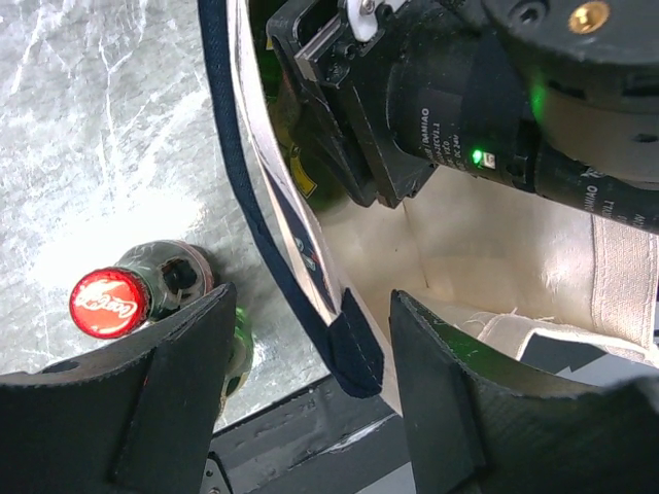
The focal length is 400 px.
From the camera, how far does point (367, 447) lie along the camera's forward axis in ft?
1.36

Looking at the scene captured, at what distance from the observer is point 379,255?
42.6cm

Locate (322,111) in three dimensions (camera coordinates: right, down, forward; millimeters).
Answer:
(-2, -57, 167)

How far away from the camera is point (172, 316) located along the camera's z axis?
0.11m

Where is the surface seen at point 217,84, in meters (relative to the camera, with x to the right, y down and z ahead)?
(-0.067, -0.100, 0.243)

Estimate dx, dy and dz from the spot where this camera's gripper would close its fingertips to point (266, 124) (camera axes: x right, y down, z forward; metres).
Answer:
(-0.018, -0.066, 0.006)

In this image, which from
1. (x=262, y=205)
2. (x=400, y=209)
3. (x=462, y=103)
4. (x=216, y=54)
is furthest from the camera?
(x=400, y=209)

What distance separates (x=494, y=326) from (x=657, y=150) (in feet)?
0.47

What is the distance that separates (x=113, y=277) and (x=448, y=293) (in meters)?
0.31

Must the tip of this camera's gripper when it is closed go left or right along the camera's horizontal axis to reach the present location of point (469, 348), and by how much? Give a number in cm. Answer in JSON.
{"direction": "right", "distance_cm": 3.7}

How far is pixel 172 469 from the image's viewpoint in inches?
3.66

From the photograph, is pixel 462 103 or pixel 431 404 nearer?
pixel 431 404

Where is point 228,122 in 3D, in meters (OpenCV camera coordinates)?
(-0.065, -0.083, 0.262)

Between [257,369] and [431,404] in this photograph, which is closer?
[431,404]

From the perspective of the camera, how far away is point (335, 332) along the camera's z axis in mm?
163

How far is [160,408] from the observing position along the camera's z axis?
0.281ft

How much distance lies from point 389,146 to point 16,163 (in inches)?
14.49

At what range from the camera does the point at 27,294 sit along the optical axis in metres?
0.36

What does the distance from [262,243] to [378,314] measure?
17.3 cm

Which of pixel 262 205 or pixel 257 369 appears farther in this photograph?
pixel 257 369

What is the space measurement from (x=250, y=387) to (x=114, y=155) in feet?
0.85

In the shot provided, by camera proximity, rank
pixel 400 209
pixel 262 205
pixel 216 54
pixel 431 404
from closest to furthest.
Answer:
pixel 431 404 → pixel 216 54 → pixel 262 205 → pixel 400 209

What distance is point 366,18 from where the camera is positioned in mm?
129

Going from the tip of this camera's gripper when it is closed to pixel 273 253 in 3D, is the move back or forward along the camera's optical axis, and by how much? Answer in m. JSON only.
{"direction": "forward", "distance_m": 0.109}

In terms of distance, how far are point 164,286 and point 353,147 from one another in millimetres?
108

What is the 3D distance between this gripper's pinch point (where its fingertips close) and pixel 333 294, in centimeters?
1.4

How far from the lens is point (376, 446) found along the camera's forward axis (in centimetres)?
41.8
